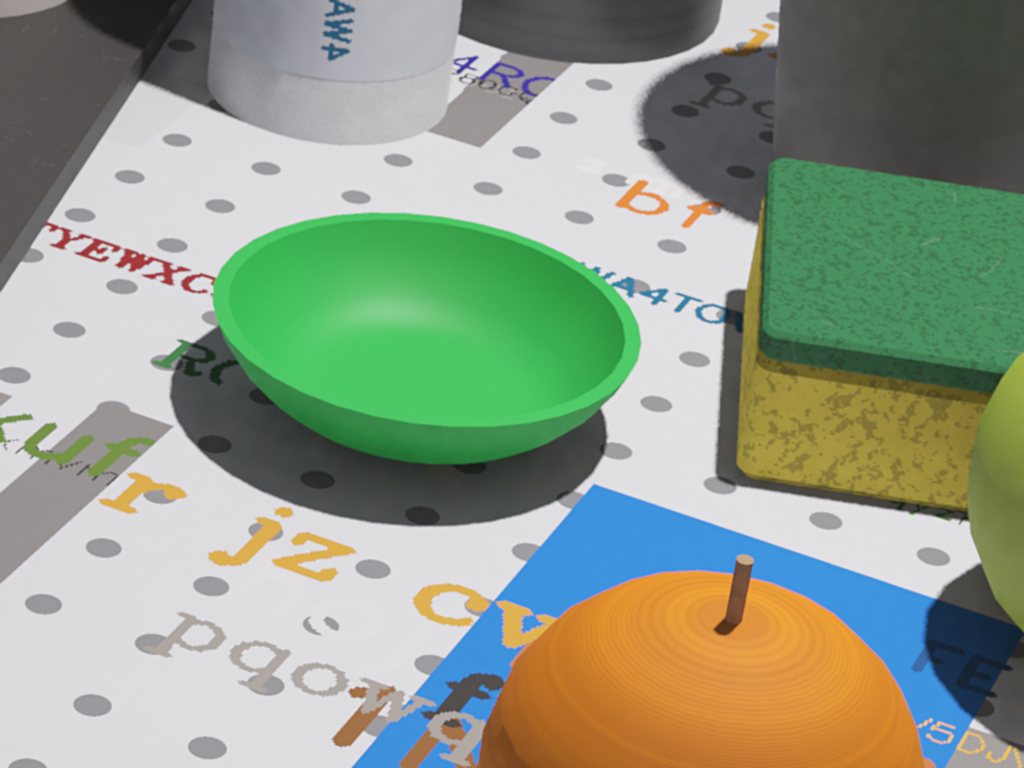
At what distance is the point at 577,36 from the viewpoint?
0.817 metres

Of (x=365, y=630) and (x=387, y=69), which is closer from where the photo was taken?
(x=365, y=630)

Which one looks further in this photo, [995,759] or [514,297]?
[514,297]

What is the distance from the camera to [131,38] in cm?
78.4

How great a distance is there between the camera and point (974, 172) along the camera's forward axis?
0.743 metres

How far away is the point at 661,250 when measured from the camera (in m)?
0.747

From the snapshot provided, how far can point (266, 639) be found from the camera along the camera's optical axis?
1.994ft

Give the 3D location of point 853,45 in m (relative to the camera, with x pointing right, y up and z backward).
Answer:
(0.068, 0.068, -0.735)

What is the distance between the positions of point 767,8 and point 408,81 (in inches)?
4.96

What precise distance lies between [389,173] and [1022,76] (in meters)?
0.132

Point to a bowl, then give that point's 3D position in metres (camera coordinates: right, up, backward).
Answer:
[424,334], at (-0.017, 0.009, -0.695)

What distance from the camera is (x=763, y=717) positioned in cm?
50.7

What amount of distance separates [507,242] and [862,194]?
7.0 cm

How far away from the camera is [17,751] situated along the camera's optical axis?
572 millimetres

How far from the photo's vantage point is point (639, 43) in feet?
2.697

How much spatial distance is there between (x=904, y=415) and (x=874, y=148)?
98mm

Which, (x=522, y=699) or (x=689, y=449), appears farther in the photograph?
(x=689, y=449)

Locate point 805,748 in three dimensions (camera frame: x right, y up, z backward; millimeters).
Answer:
(41, -50, -507)
